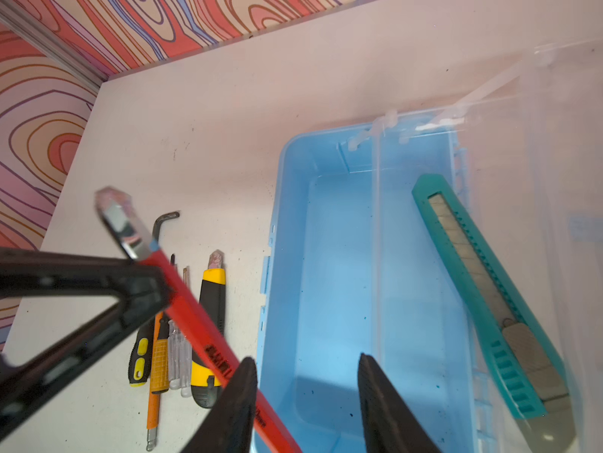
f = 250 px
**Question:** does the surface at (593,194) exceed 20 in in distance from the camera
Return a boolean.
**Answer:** false

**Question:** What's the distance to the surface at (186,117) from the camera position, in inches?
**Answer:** 17.7 in

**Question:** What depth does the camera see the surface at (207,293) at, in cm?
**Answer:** 31.4 cm

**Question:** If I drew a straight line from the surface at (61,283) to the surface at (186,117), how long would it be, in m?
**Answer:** 0.435 m

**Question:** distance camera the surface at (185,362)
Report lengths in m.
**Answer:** 0.300 m

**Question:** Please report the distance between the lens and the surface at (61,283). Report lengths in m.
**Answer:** 0.083 m

